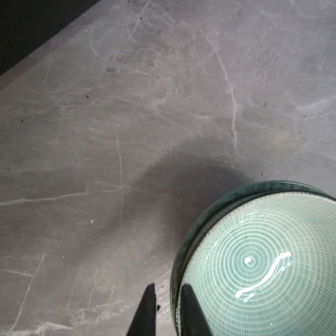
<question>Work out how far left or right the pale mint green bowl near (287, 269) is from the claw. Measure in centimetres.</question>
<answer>Right by 8.4 centimetres</answer>
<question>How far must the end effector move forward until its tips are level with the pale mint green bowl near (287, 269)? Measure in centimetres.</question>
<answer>4.2 centimetres</answer>
